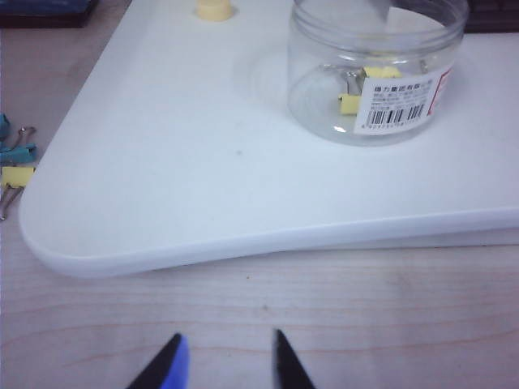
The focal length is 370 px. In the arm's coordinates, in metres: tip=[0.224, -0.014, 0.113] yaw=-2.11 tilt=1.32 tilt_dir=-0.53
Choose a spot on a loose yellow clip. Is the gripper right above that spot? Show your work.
Loose yellow clip: at (15, 178)
Going straight down, the gripper lands: below the picture
Error right in the picture ≈ -0.186 m
Error up in the picture ≈ 0.168 m
Picture right, in the arm's axes = (cos(yaw), sin(yaw)) = (cos(-2.11), sin(-2.11)) = (-0.513, -0.858)
Picture up, in the arm's axes = (-sin(yaw), cos(yaw)) = (0.858, -0.513)
Move = error right * picture right + error up * picture up = -0.186 * (-0.513, -0.858) + 0.168 * (0.858, -0.513) = (0.240, 0.073) m
New position = tip + move = (0.224, -0.014) + (0.240, 0.073) = (0.464, 0.059) m
Length of the move = sqrt(0.240^2 + 0.073^2) = 0.251 m
Lined up (within 0.02 m)? 0.251 >= 0.02, so no
